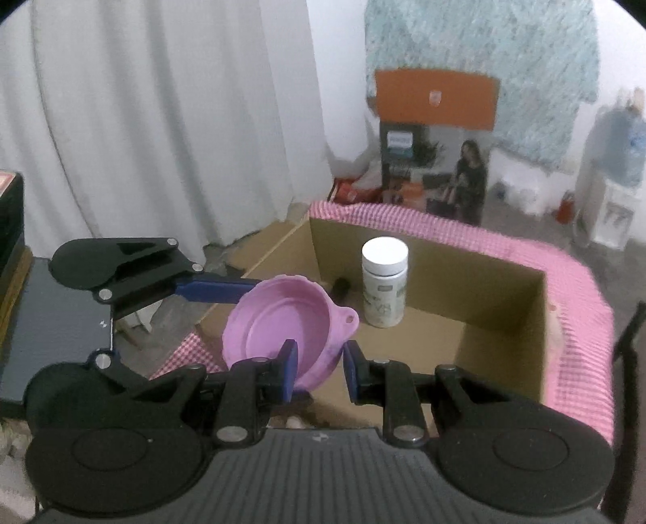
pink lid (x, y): (x=283, y=327)
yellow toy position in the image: not in view
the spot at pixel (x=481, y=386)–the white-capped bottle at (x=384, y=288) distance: 25.7 cm
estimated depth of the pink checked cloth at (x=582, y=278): 37.1 cm
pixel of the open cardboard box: (x=477, y=258)
